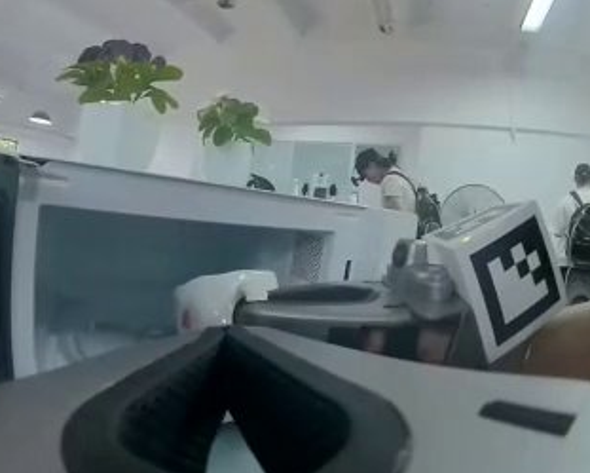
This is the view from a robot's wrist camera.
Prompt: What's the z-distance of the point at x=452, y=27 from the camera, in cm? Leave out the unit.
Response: 295.1

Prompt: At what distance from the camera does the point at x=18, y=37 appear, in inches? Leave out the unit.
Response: 94.4

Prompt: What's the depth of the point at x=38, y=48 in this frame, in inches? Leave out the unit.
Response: 110.2

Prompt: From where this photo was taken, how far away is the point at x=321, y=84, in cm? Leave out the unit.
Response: 358.4

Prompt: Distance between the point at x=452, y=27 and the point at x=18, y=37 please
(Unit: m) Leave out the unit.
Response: 6.414

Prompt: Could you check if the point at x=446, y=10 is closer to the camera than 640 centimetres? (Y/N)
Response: Y

